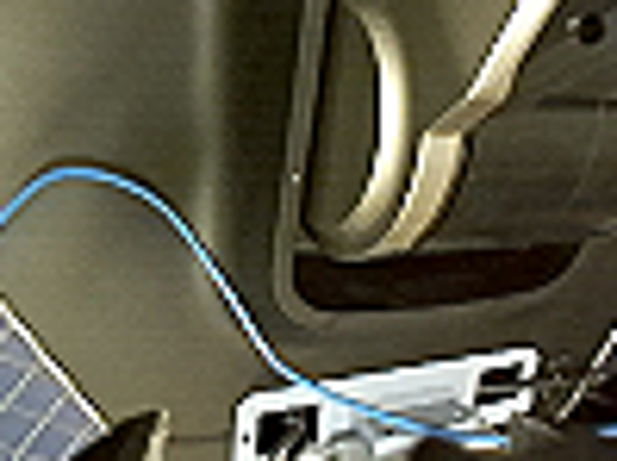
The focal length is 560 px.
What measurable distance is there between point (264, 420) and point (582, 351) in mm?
259

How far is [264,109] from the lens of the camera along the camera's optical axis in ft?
0.822

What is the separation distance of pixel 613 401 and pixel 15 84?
1292 millimetres

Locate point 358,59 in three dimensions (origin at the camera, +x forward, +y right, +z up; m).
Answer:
(0.221, 0.019, 0.067)

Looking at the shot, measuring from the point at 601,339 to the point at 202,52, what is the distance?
372mm

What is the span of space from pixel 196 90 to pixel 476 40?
12.6cm

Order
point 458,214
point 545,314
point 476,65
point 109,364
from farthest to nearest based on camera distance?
point 545,314, point 109,364, point 458,214, point 476,65

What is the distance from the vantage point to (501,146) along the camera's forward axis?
0.722 feet

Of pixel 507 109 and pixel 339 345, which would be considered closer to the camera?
pixel 507 109

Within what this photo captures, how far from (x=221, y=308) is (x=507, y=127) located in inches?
6.37

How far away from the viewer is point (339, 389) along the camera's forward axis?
0.340 meters

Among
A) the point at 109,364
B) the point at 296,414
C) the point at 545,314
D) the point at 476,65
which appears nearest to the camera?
the point at 476,65

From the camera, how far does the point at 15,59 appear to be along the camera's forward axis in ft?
0.711

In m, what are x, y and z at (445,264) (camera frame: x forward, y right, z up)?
(0.372, 0.087, -0.022)

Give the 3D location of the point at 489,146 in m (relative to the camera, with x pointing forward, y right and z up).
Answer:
(0.217, 0.066, 0.032)

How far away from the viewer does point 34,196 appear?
0.767ft

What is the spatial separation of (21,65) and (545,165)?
0.218 metres

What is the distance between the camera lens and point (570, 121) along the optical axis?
234 millimetres

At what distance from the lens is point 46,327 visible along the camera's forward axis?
0.824 ft

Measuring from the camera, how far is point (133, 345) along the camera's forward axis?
275 millimetres

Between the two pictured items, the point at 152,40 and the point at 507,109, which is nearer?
the point at 507,109

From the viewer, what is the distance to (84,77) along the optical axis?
0.758ft
